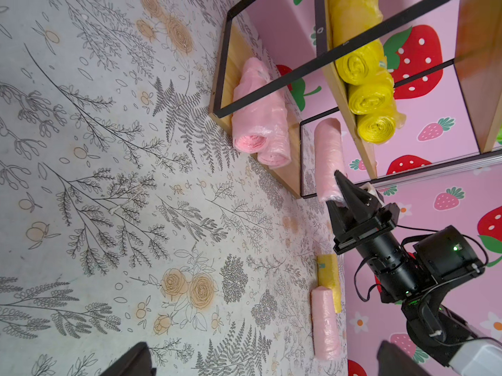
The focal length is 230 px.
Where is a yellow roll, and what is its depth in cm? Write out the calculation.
Position in the image: (369, 96)
Edges: (367, 81), (376, 110)
Size in the image = sqrt((376 - 367)^2 + (110 - 81)^2) = 30 px
Actual size: about 3.7 cm
Depth = focal length * actual size / size in the image = 230 * 3.7 / 30 = 28.4 cm
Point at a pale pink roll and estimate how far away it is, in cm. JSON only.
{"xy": [325, 326], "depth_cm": 50.0}
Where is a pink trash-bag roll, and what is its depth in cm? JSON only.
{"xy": [257, 121], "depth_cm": 33.6}
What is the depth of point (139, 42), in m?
0.258
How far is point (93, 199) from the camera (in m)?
0.198
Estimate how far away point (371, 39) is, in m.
0.227
